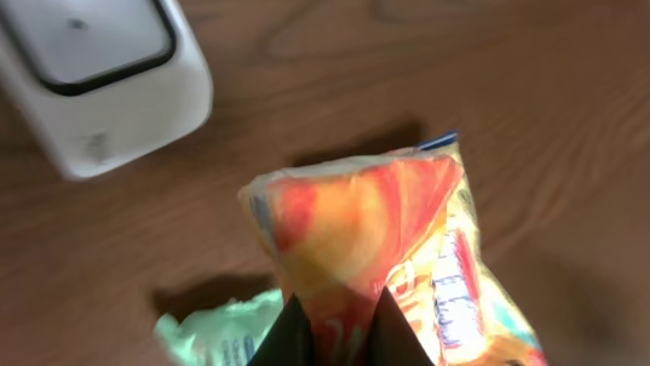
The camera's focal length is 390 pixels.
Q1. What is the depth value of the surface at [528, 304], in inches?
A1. Approx. 13.5 inches.

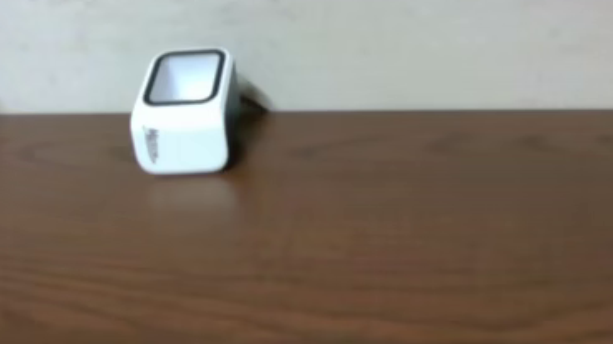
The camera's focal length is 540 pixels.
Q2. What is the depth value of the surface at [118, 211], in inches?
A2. Approx. 18.7 inches.

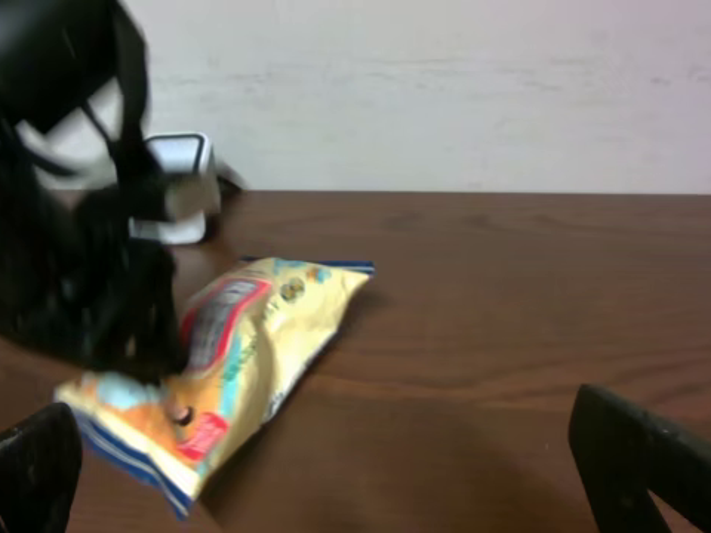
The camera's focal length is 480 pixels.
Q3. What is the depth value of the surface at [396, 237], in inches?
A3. Approx. 19.6 inches.

